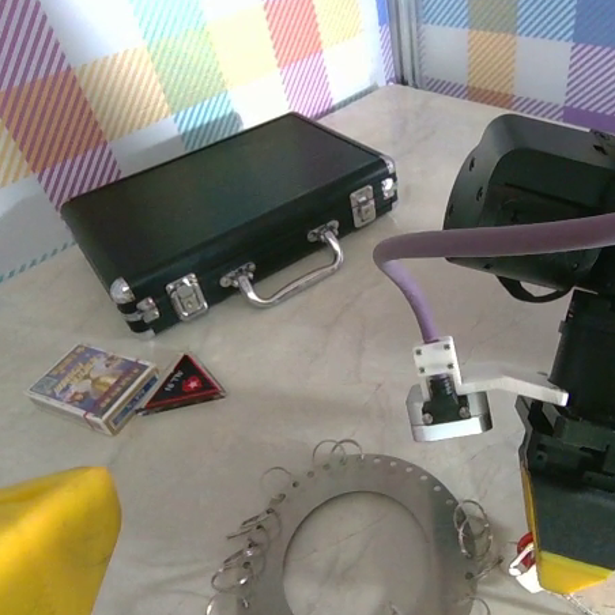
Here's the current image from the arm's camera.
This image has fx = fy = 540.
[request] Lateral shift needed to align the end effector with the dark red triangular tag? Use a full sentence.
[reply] Compared with the fingertips, the dark red triangular tag sits off to the side by 15.3 centimetres left.
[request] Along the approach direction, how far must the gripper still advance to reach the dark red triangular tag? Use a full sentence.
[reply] In the pointing direction, the distance still to close between the jaws and the dark red triangular tag is 28.1 centimetres.
